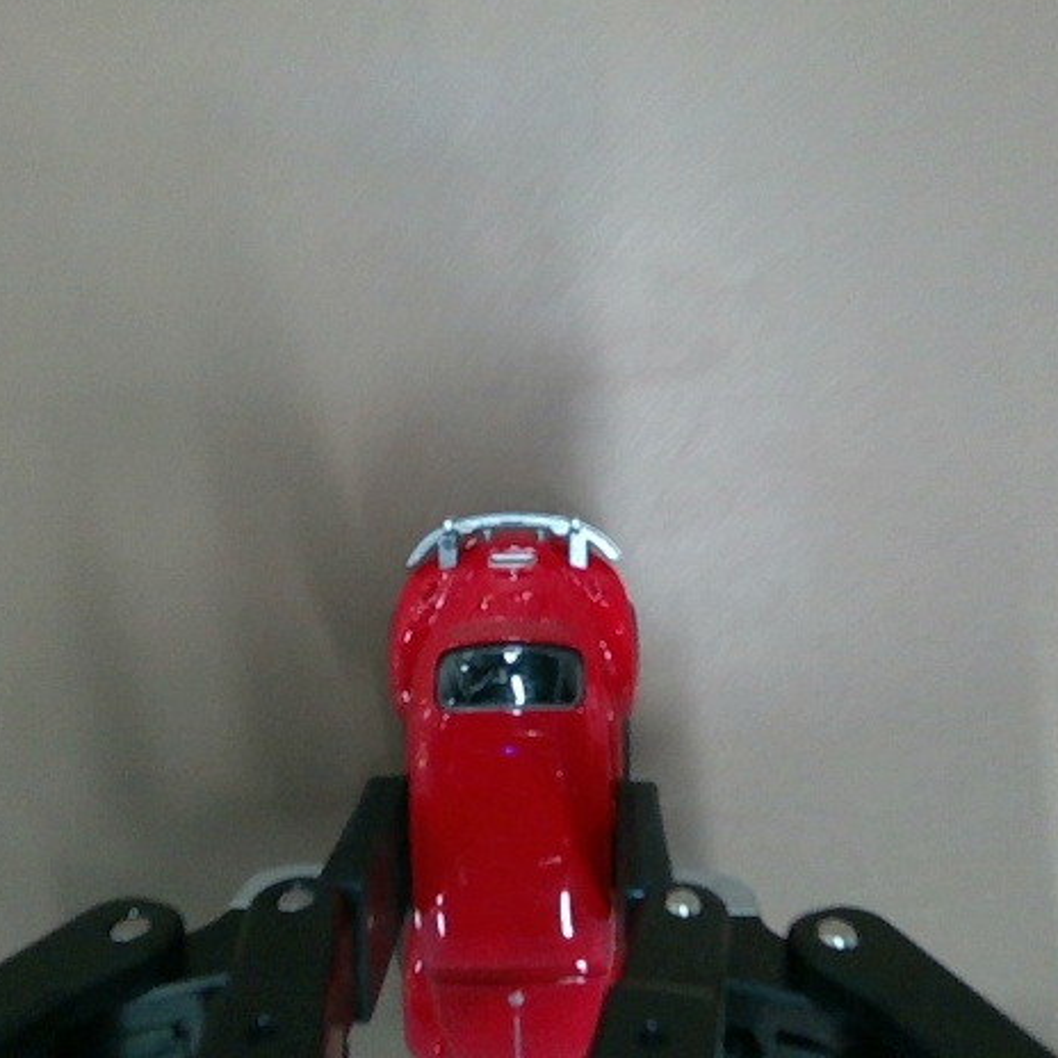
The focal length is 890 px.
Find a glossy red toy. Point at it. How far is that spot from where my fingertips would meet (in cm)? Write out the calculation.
Where the fingertips would meet: pixel (517, 835), depth ≈ 16.4 cm
Glossy red toy: pixel (516, 619), depth ≈ 15.1 cm
Ahead = object depth − fingertip depth = 15.1 − 16.4 = -1.3 cm
Right of the fingertips ≈ 0.1 cm
Down from the fingertips ≈ -4.2 cm
Distance = √(ahead² + right² + down²) = √((-1.3)² + 0.1² + (-4.2)²) = 4.4 cm
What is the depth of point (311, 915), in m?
0.113
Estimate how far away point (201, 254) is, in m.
0.171
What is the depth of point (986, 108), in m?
0.180
